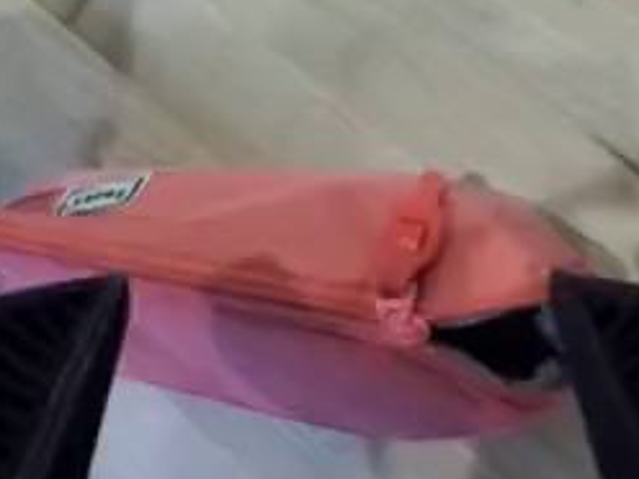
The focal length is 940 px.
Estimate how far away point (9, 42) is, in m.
0.399
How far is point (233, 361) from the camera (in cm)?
28.0
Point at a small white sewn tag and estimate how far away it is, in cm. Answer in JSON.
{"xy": [104, 197], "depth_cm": 33.2}
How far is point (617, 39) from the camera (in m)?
0.322
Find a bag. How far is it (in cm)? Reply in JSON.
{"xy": [356, 300], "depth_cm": 24.2}
